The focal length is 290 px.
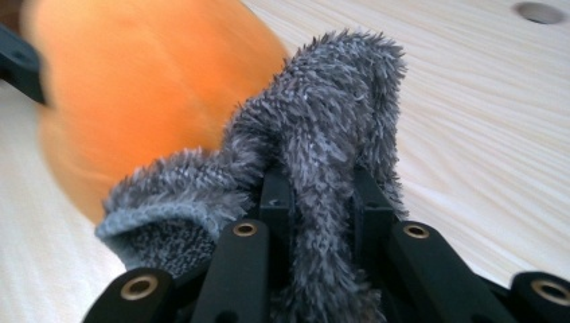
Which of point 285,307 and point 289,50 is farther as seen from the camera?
point 289,50

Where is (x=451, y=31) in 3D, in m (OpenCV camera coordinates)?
(0.171, -0.133, 0.298)

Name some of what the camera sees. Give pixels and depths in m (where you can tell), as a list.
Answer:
- ball (147,86)
- cloth (323,135): 0.087 m

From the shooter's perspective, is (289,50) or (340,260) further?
(289,50)

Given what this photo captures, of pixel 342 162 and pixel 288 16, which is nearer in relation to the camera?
pixel 342 162

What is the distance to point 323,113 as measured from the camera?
0.088 metres

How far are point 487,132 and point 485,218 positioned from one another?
7.5 centimetres

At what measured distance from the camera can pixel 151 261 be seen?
0.294 ft

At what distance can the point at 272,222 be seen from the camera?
75 millimetres

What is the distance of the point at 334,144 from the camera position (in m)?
0.086

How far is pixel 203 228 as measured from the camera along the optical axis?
0.088 metres

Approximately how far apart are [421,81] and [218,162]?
220 mm

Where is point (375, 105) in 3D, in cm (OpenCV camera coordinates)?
(3.0, -1.9, 9.7)

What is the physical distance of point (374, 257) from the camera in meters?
0.077

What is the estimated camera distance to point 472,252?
163mm

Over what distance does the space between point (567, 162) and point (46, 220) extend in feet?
1.126

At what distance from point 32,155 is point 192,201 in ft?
0.655

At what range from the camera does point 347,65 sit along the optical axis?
92 millimetres
